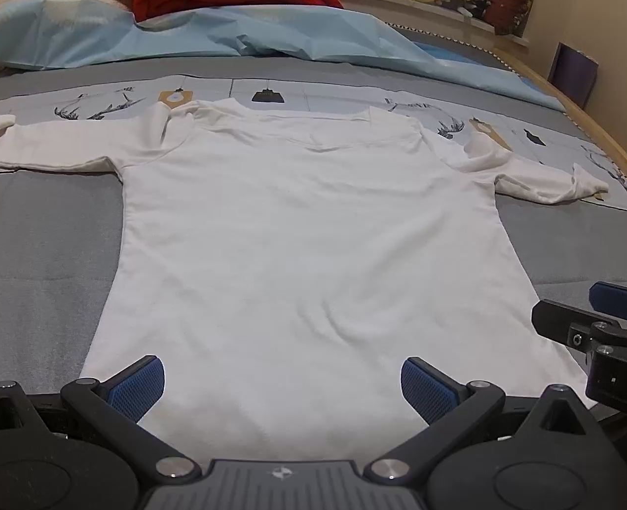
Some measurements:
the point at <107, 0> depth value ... 70 centimetres
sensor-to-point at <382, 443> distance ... 24 centimetres
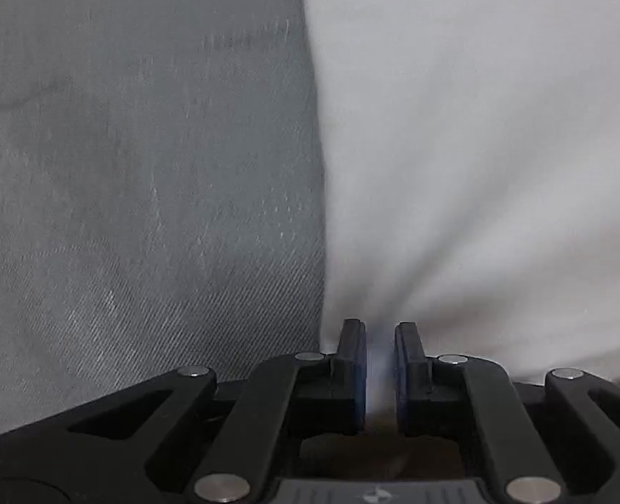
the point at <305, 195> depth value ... 17 centimetres
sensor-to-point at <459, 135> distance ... 17 centimetres
